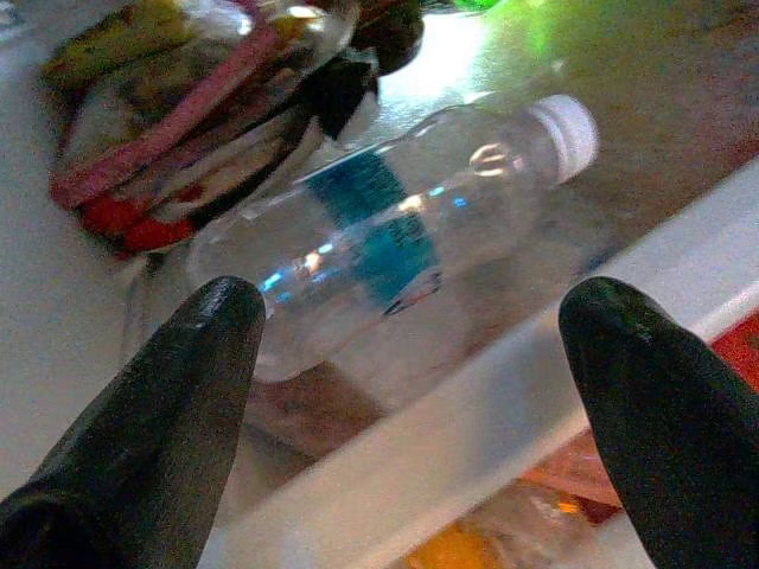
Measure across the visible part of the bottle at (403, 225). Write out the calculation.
Real span ≈ 5.3 cm
Edge pixels: (365, 148), (436, 289)
Span in pixels = √((436 - 365)² + (289 - 148)²) = 158 px
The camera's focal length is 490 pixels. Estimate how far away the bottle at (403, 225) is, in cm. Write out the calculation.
Depth = focal length · real span / span in pixels = 490 · 5.3 / 158 = 16.4 cm
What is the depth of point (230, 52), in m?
0.31
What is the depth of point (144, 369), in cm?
6.9
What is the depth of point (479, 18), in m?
0.36
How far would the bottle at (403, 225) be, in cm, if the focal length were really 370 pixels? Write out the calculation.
Depth = focal length · real span / span in pixels = 370 · 5.3 / 158 = 12.4 cm
